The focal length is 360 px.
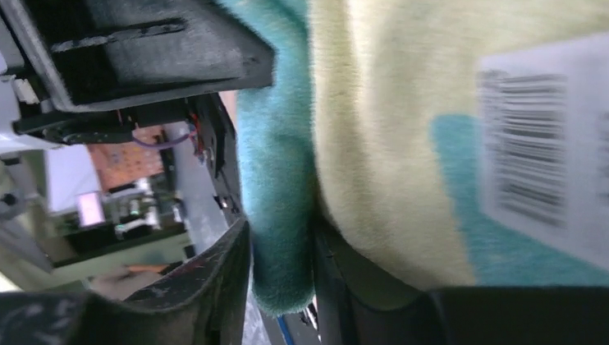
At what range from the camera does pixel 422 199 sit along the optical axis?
0.297ft

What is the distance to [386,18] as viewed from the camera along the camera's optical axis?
3.26 inches

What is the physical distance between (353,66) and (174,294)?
0.071m

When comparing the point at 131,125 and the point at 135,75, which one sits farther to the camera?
the point at 131,125

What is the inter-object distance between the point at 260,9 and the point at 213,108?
227mm

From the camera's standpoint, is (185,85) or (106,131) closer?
(185,85)

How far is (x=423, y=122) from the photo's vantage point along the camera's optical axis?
0.084 meters

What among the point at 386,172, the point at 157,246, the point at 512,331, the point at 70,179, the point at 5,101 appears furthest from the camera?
the point at 157,246

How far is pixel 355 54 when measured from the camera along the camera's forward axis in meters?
0.094

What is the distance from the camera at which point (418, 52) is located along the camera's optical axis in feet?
0.263

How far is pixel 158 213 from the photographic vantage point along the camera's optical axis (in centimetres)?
326.8

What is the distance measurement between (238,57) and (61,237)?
4448 mm

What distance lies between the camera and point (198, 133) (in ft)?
1.228

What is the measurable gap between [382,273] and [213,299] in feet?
0.135

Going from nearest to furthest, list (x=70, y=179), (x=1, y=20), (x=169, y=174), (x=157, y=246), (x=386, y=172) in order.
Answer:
(x=386, y=172)
(x=1, y=20)
(x=169, y=174)
(x=70, y=179)
(x=157, y=246)

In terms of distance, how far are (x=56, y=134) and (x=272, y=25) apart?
0.280 metres

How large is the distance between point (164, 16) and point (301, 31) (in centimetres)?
4.7

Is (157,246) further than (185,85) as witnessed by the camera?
Yes

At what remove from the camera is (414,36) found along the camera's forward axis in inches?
3.12

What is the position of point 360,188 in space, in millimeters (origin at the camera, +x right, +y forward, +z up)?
(16, 104, -5)

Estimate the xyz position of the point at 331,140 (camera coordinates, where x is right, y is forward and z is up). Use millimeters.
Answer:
(8, 104, 9)

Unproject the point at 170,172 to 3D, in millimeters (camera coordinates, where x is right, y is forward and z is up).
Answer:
(-297, 774, 1)

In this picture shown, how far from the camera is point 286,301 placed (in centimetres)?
13.0
